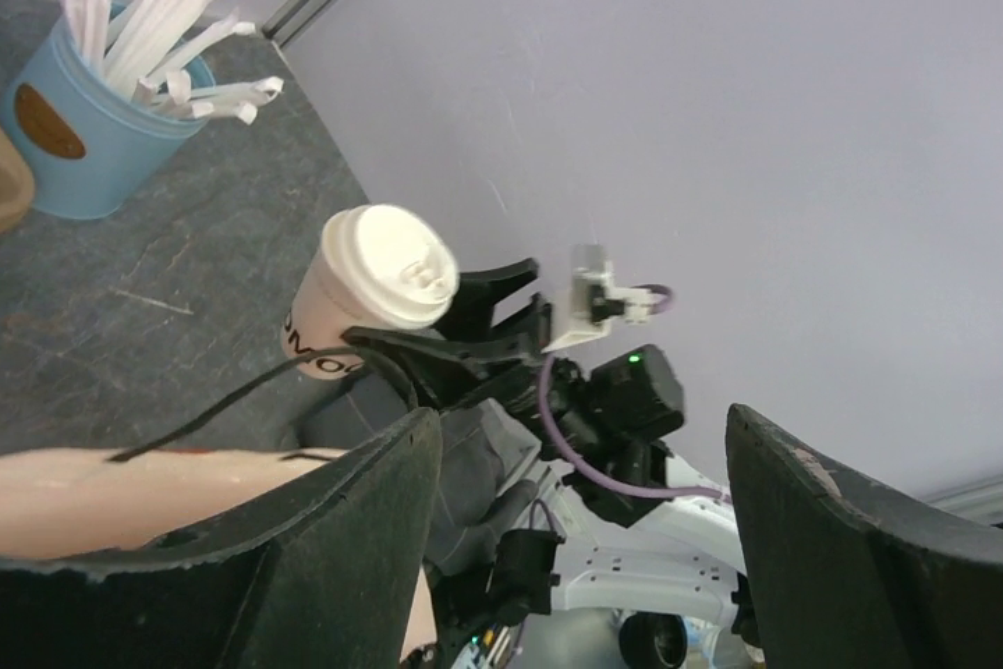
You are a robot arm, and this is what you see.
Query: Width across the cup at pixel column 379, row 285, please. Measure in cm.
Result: 10 centimeters
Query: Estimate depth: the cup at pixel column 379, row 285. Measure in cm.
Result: 37 centimeters
